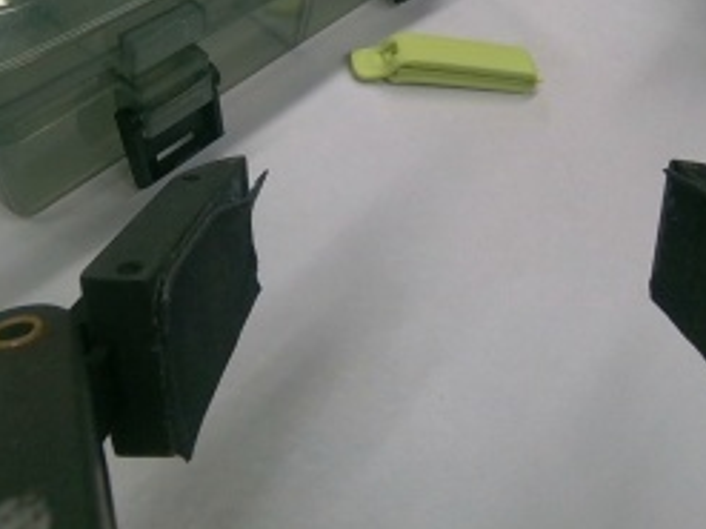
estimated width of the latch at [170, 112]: 2.6 cm
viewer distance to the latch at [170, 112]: 14.5 cm
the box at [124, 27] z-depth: 13.0 cm
